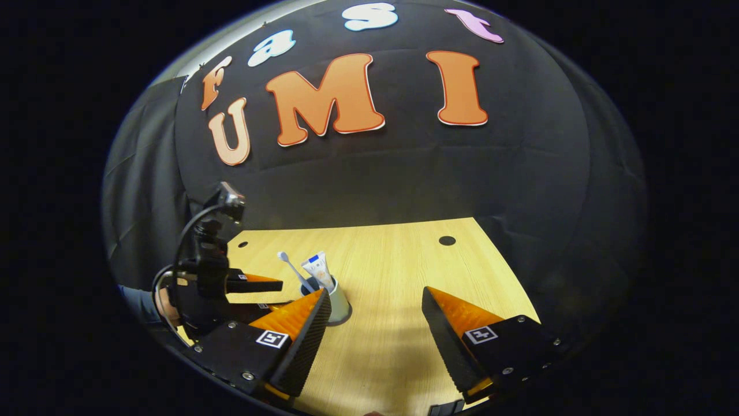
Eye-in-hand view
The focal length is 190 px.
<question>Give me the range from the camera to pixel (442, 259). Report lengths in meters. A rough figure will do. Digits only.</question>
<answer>0.45</answer>
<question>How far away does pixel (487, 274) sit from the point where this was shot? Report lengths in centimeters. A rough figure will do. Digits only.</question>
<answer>36</answer>
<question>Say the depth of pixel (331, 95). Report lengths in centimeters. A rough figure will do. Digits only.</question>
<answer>38</answer>
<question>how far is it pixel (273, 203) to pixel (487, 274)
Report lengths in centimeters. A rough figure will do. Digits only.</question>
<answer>77</answer>
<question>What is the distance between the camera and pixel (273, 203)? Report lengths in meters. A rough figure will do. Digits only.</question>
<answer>0.71</answer>
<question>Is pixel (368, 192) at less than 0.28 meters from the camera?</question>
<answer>no</answer>
